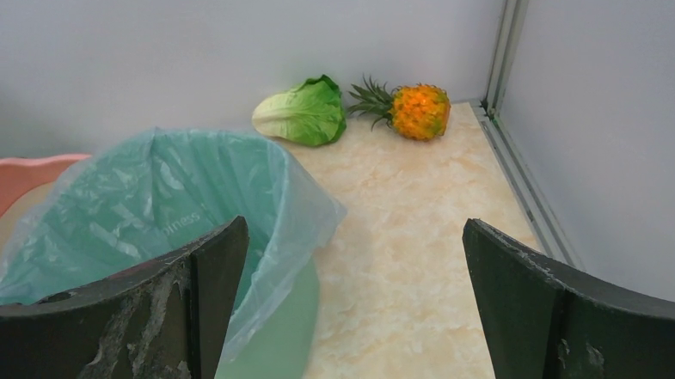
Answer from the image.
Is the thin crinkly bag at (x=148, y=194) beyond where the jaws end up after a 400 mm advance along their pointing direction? Nope
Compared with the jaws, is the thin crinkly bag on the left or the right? Left
